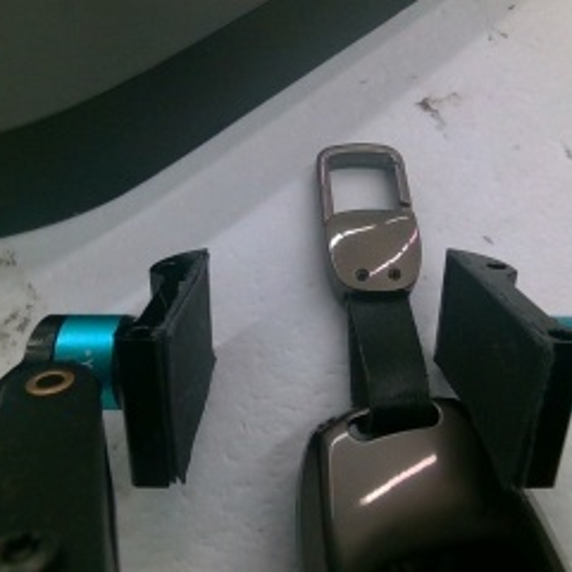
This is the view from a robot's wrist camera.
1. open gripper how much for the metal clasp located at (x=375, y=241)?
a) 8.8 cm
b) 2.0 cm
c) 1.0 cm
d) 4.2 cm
b) 2.0 cm
